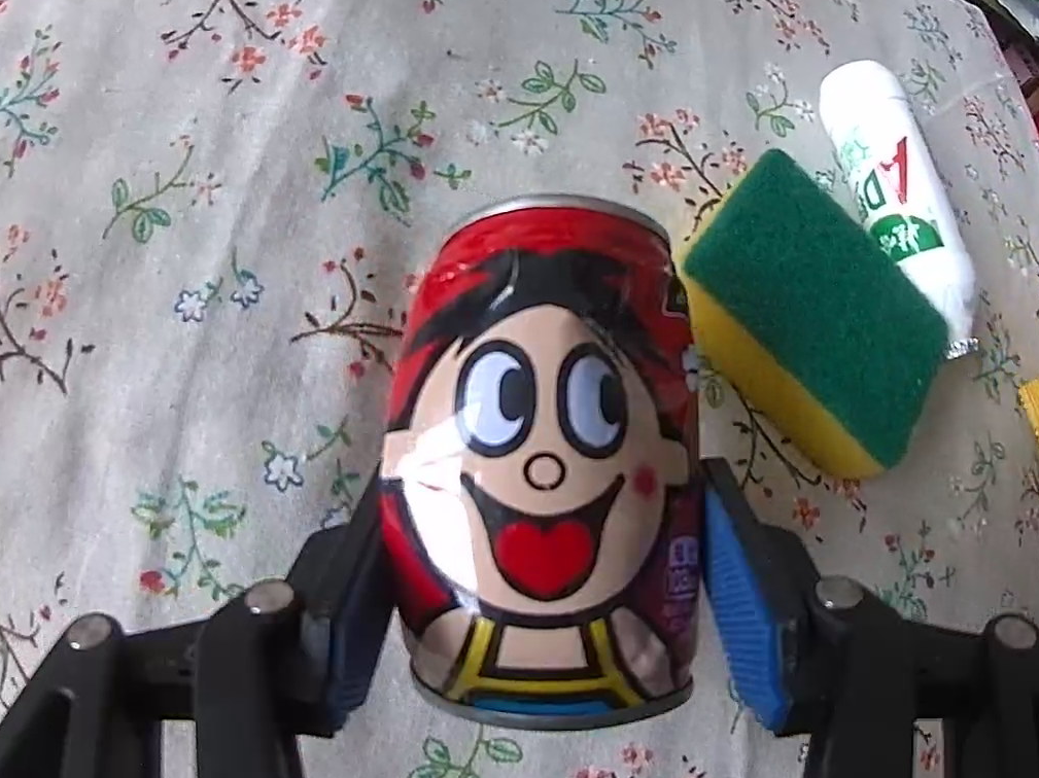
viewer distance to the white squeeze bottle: 0.194 m
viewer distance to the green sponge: 0.161 m
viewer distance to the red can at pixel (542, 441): 0.090 m
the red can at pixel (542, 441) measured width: 0.051 m
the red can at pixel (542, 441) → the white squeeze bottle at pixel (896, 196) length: 0.171 m
